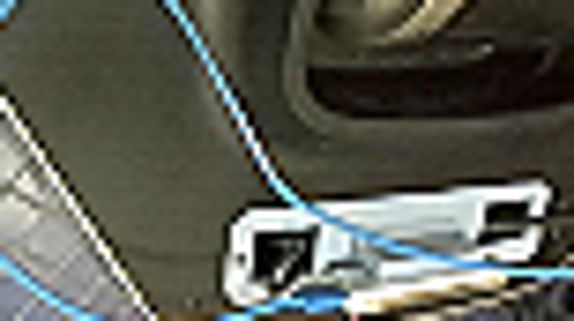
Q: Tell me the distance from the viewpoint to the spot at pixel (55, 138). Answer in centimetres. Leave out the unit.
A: 27.9
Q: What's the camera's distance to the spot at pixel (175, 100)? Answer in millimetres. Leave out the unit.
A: 301
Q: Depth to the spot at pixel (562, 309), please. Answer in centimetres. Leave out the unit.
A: 116.2
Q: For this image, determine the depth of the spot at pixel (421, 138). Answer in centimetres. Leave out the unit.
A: 35.0
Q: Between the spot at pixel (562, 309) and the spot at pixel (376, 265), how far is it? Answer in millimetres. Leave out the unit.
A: 906
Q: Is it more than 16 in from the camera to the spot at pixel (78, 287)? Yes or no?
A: yes
